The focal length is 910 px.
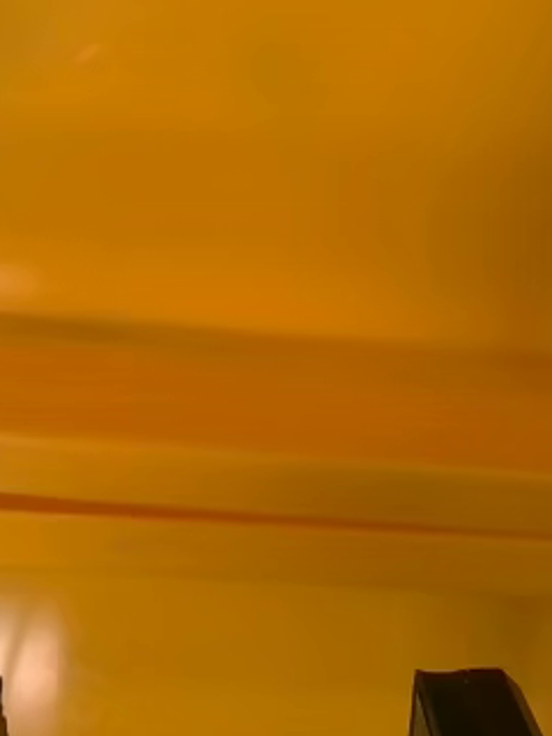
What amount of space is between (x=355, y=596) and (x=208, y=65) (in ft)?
0.549

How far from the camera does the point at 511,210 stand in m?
0.250

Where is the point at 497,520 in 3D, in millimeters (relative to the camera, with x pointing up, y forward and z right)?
(-34, 210, 49)

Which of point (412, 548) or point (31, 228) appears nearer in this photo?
point (412, 548)

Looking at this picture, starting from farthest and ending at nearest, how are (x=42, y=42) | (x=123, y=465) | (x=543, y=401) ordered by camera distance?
1. (x=543, y=401)
2. (x=42, y=42)
3. (x=123, y=465)

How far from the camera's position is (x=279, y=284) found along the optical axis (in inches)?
9.90

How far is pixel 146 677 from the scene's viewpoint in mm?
296

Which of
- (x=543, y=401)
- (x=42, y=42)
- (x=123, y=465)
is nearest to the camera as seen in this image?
(x=123, y=465)

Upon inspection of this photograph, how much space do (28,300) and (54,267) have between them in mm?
12

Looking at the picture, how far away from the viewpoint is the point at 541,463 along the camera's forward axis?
8.27 inches

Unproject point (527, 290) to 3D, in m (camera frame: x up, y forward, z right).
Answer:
(0.022, 0.259, 0.071)

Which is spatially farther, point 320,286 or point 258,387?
point 320,286

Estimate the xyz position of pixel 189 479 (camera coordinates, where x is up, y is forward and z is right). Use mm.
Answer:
(-24, 200, -19)

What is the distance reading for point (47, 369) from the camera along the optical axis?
229 millimetres

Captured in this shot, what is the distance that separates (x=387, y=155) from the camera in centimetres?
24.1

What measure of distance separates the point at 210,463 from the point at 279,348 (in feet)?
0.209

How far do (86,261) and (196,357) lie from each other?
0.040m

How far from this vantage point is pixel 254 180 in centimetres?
24.0

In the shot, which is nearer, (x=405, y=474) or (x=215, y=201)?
(x=405, y=474)

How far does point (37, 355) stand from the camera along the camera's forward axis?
0.236 meters

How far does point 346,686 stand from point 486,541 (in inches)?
4.51

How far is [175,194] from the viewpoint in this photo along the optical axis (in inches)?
9.44

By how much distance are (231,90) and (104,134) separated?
0.035 m
